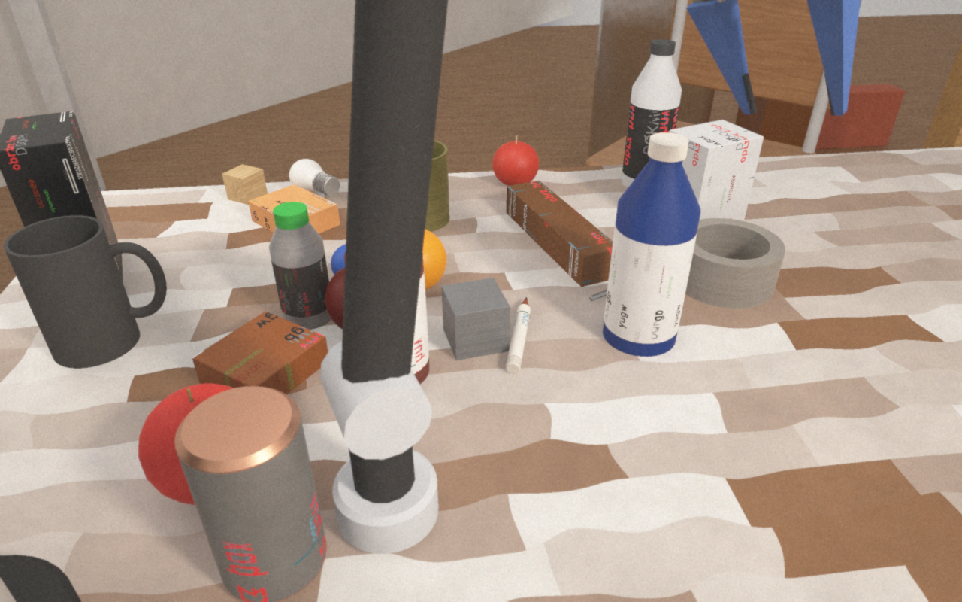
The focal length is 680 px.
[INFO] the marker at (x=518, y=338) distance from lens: 0.615 metres.
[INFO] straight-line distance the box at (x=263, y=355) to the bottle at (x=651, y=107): 0.564 metres.
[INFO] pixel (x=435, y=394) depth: 0.570 metres.
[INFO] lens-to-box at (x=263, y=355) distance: 0.568 metres.
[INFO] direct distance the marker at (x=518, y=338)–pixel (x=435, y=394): 0.096 metres.
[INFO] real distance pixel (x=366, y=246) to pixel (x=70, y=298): 0.364 metres.
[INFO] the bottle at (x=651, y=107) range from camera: 0.848 metres.
